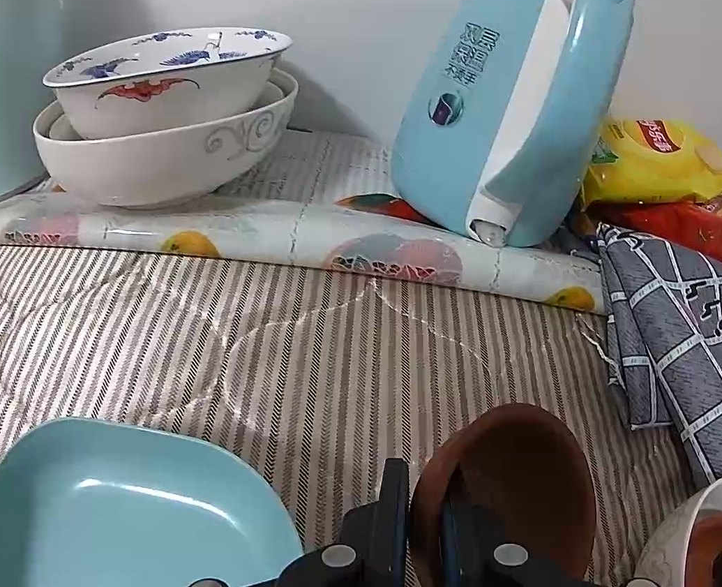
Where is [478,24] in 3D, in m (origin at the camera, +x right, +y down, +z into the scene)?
(0.065, -0.172, 0.225)

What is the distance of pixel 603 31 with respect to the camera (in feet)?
0.508

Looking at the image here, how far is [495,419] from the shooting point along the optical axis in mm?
113

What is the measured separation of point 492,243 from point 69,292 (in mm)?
272

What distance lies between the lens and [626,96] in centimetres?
35.1

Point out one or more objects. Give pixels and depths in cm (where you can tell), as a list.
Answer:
- light blue square plate (114, 562): 12.7 cm
- fruit-print mat (288, 227): 25.0 cm
- blue kettle (497, 109): 23.4 cm
- pale blue jug (2, 60)
- dark brown bowl (525, 479): 12.1 cm

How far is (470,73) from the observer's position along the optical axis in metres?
0.238

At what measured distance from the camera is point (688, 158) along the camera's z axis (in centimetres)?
29.0

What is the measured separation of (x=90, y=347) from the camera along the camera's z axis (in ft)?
0.678

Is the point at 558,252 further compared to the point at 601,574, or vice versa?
the point at 558,252

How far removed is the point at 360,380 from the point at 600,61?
7.98 inches

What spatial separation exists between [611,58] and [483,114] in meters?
0.093

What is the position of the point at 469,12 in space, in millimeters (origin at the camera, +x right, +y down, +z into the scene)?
(61, -187, 231)

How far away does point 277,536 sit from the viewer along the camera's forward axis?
0.401 feet

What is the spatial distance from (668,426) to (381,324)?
0.209 m

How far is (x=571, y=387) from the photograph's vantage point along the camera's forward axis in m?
0.238

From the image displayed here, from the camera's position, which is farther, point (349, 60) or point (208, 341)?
point (349, 60)

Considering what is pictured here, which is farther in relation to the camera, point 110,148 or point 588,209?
point 588,209
